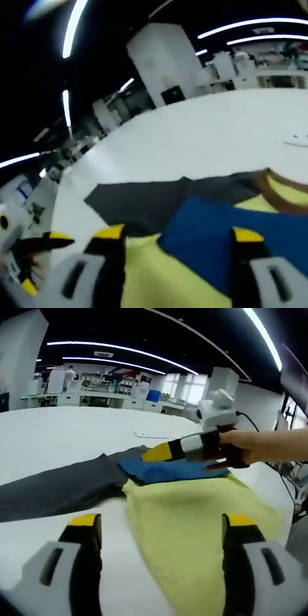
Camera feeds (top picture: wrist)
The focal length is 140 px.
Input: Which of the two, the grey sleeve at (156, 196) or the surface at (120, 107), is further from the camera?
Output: the surface at (120, 107)
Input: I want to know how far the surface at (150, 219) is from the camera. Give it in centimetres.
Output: 19.7 cm
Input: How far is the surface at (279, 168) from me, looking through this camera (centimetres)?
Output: 14.2 cm
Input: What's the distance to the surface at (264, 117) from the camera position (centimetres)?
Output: 28.7 cm
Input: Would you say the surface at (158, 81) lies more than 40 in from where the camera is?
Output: yes
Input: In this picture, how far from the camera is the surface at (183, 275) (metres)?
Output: 0.100 m
